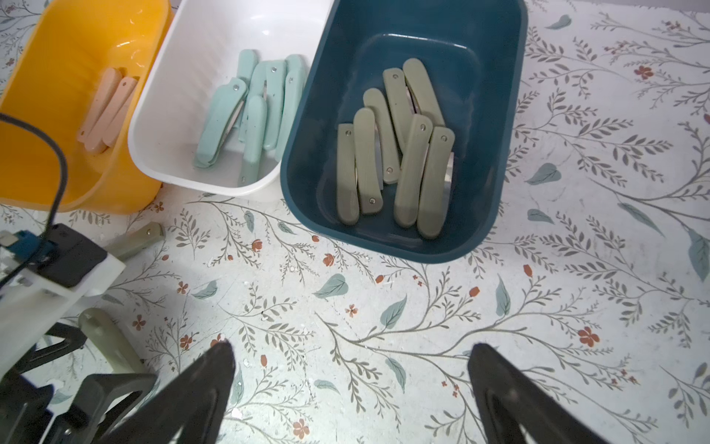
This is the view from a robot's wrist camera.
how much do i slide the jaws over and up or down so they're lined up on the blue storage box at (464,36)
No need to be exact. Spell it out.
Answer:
twelve centimetres right; thirteen centimetres up
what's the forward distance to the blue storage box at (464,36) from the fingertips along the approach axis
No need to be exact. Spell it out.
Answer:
twenty-five centimetres
